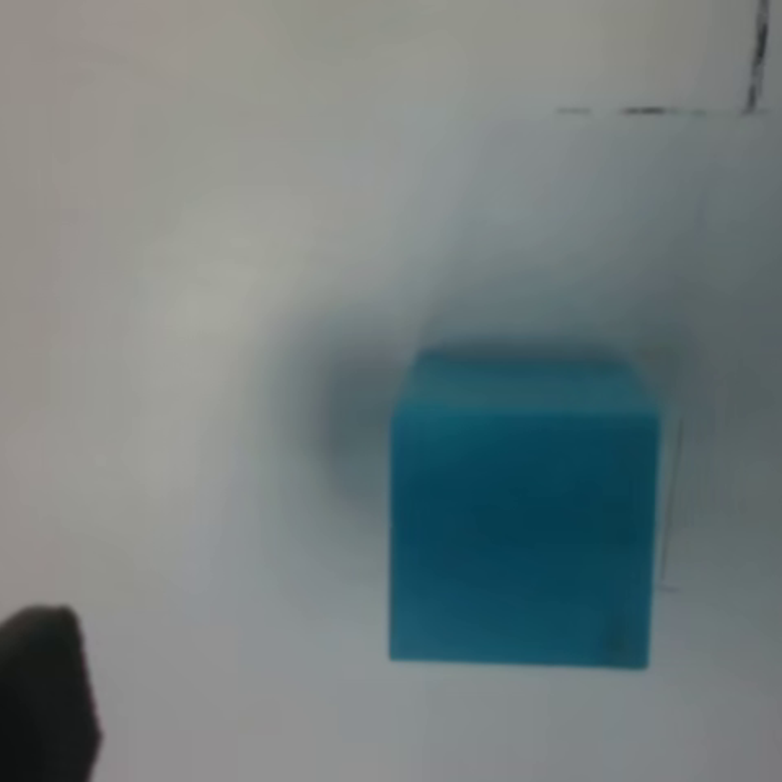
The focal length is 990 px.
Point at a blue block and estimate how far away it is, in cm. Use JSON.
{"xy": [523, 456], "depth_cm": 14.8}
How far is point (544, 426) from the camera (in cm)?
14.7
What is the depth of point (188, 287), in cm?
18.4
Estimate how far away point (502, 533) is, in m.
0.151
